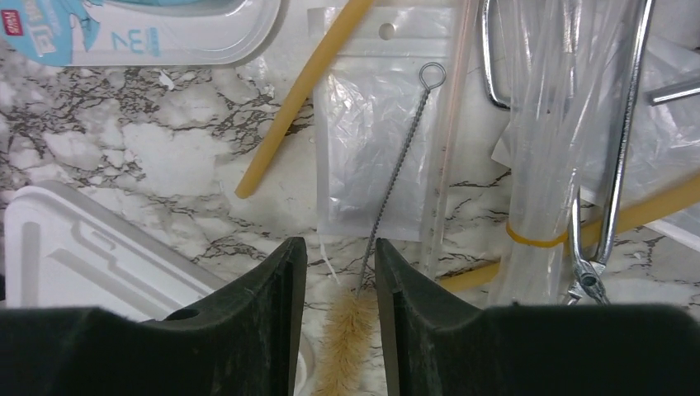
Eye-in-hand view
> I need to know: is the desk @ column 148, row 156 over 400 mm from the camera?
no
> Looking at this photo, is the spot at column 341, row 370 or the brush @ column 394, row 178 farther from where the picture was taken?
I'd go with the spot at column 341, row 370.
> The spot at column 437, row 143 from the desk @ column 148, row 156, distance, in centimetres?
15.2 cm or so.
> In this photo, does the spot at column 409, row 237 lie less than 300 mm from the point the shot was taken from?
yes
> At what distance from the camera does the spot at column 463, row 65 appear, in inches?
Around 5.4 in.
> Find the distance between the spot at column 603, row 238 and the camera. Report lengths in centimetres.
Approximately 14.0 cm.
